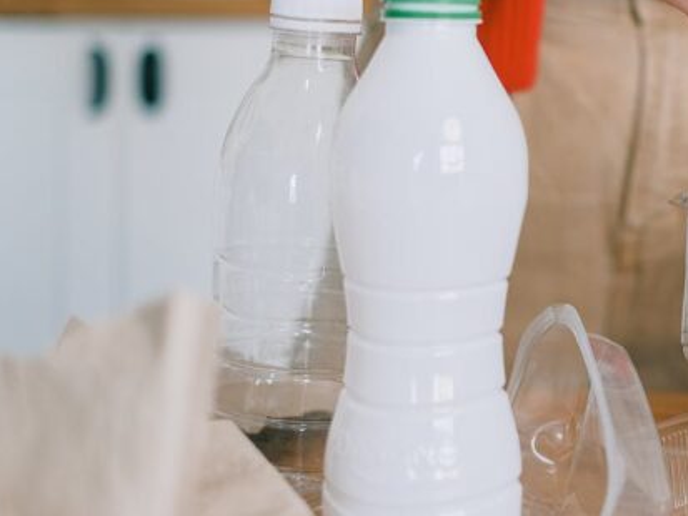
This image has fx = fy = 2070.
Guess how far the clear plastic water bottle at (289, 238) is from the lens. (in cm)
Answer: 96.7 centimeters.
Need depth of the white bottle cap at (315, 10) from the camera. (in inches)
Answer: 34.3 inches.
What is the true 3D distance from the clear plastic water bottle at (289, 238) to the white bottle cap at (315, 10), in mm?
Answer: 141 millimeters.
